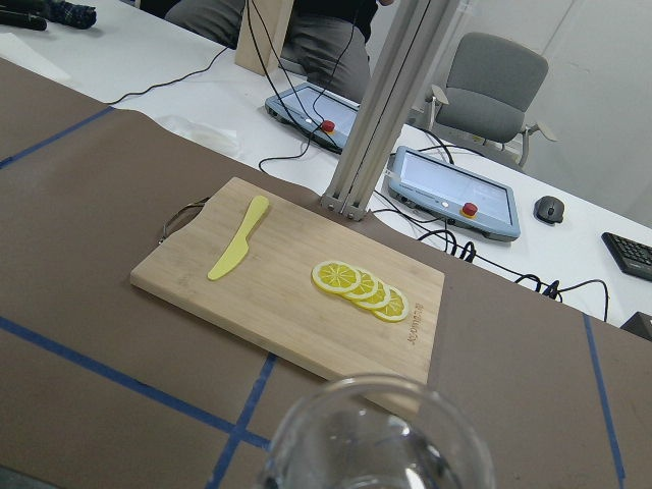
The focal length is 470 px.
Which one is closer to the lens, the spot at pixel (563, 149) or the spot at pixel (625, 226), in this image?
Going with the spot at pixel (625, 226).
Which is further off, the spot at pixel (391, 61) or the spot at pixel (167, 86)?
The spot at pixel (167, 86) sits farther back.
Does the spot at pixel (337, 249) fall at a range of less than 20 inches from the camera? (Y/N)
N
